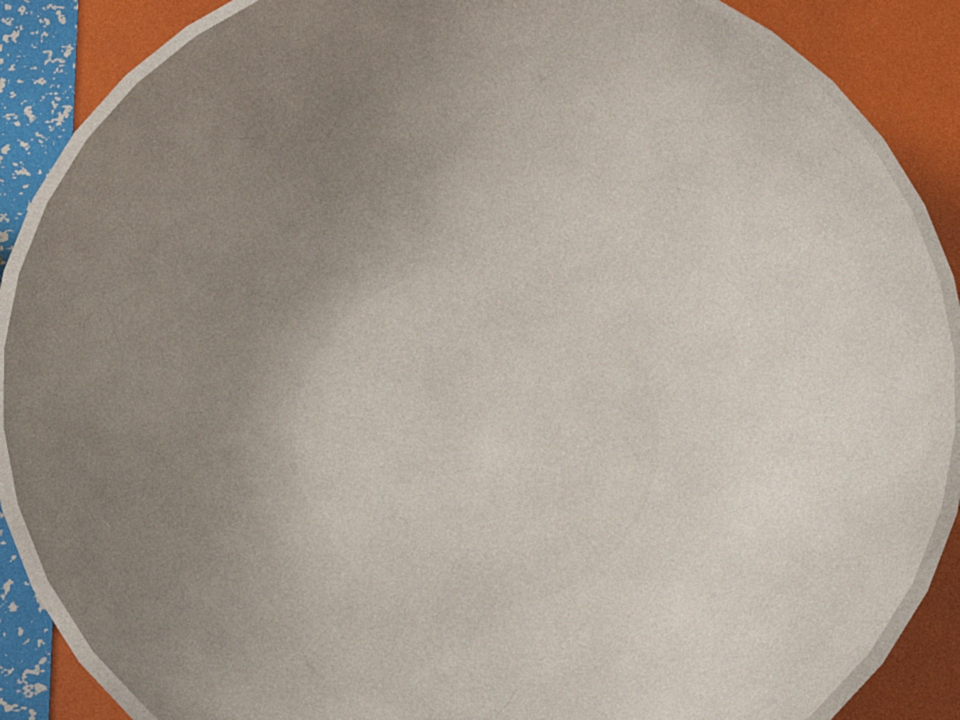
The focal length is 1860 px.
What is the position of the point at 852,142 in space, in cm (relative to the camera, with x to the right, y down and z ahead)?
(7.7, -4.5, 38.3)

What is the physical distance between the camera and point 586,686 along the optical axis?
375mm

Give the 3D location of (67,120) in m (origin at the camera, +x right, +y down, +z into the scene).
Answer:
(-0.096, -0.056, 0.433)

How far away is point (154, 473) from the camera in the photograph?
38.4cm

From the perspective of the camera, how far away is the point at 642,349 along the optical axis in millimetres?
410

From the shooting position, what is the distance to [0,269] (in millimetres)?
418

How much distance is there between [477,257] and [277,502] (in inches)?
2.83

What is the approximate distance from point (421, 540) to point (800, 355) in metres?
0.089

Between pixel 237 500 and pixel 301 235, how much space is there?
2.43 inches

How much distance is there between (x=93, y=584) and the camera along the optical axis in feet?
1.165

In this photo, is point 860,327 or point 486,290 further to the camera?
point 486,290

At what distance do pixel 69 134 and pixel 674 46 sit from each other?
5.56 inches

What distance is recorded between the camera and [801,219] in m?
0.397

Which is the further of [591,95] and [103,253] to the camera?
[591,95]

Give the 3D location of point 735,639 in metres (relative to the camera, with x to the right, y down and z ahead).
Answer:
(0.051, 0.056, 0.371)

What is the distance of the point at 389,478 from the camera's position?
1.305 ft

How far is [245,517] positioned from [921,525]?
139mm

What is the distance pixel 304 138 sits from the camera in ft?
1.345

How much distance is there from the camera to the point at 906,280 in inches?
14.83

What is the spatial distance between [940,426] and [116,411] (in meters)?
0.166

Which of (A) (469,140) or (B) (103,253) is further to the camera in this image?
(A) (469,140)
